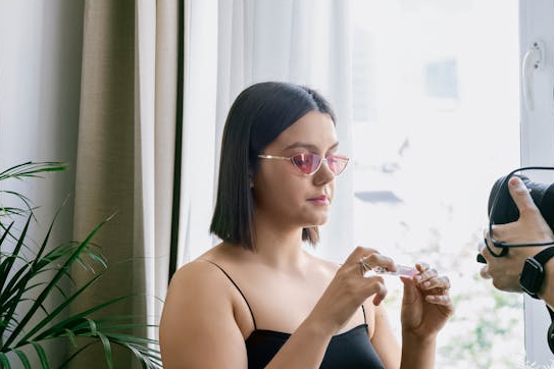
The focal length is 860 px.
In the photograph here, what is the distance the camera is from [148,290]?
6.20ft

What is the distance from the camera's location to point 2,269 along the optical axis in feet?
5.18

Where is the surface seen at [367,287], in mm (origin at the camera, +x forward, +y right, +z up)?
(1242, 130, -149)

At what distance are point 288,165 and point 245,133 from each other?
3.6 inches

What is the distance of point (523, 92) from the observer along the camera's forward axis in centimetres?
203

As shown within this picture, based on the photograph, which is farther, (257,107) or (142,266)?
(142,266)

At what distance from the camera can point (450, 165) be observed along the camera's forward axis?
2.15 meters

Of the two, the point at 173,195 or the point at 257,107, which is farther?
the point at 173,195

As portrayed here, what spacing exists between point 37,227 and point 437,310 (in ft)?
3.16

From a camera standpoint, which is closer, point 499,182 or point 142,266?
point 499,182

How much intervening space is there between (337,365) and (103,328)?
0.55m

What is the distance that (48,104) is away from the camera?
200cm

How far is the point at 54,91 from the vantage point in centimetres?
202

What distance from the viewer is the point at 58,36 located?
80.1 inches

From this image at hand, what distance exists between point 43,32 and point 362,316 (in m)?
1.04

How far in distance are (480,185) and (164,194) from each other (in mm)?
767

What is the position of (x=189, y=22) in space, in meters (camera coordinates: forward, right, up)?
(1.98, -0.20, 0.37)

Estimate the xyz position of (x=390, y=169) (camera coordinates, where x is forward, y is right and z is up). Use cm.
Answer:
(219, 28, 4)

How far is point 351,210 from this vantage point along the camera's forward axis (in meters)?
1.94

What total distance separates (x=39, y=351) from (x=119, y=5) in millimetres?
893

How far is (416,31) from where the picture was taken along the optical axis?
221 centimetres
